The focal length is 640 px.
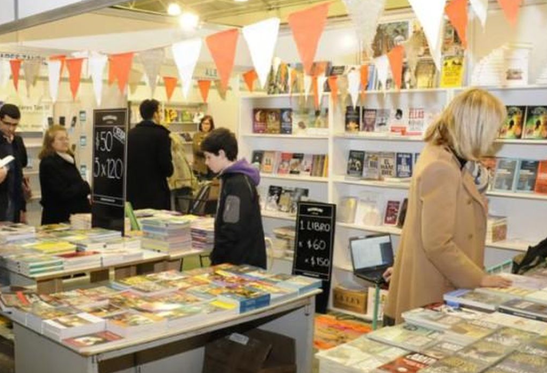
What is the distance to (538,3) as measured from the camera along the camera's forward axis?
4.81m

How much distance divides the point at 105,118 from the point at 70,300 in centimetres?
188

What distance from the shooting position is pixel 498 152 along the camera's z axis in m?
5.03

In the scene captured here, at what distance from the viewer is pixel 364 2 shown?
8.53 feet

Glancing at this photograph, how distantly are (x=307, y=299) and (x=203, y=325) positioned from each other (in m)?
0.77

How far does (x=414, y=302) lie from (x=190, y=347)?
1413mm

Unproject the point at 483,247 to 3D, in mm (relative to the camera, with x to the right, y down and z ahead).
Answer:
(886, 260, 2779)

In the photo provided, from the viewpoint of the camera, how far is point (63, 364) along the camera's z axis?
240cm

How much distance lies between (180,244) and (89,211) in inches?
67.6

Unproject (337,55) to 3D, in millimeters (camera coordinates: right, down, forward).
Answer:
(566, -1174, 5804)

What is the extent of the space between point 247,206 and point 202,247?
908mm

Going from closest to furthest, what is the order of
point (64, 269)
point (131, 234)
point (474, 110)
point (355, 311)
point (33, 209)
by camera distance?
point (474, 110)
point (64, 269)
point (131, 234)
point (355, 311)
point (33, 209)

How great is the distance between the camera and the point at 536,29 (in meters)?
4.82

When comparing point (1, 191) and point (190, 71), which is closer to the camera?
point (190, 71)

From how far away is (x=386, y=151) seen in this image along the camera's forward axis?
5555 mm

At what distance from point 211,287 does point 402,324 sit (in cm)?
105

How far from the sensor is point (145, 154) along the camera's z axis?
584 centimetres

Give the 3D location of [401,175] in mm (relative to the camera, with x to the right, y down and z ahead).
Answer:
(1053, -86, 5391)

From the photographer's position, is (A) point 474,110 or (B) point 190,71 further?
(B) point 190,71

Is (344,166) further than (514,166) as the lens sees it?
Yes

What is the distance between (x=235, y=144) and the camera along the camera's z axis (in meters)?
3.53

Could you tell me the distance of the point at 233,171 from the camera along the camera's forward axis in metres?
3.49

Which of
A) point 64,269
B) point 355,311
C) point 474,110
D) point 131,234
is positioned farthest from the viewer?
point 355,311
